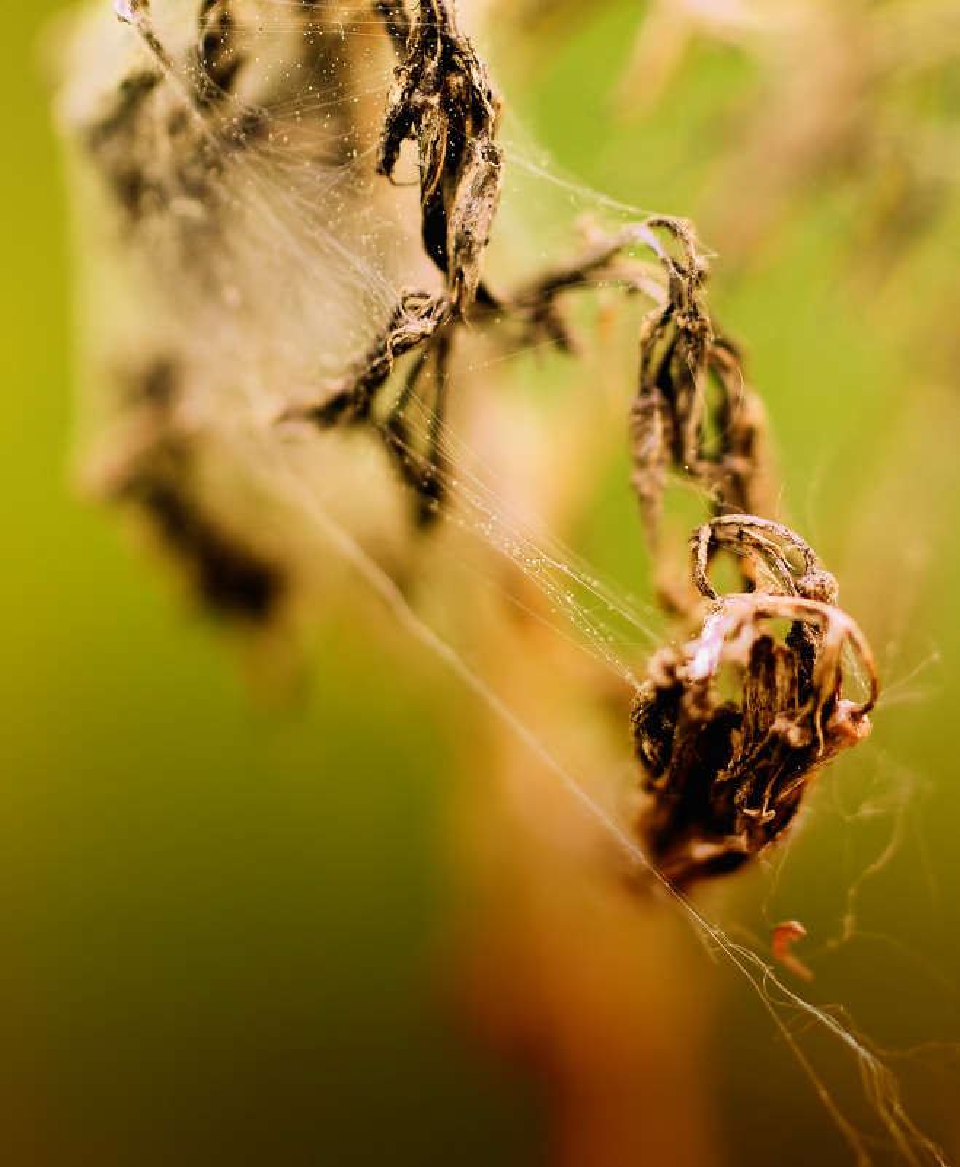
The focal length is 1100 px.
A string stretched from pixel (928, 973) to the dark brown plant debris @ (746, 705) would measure 33 millimeters.
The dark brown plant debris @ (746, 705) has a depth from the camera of 58 millimeters.
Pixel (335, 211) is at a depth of 67 millimeters.
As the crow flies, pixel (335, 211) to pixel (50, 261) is 25 millimeters.
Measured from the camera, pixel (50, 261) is 79 millimeters away.
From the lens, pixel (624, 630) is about 69 millimeters away.
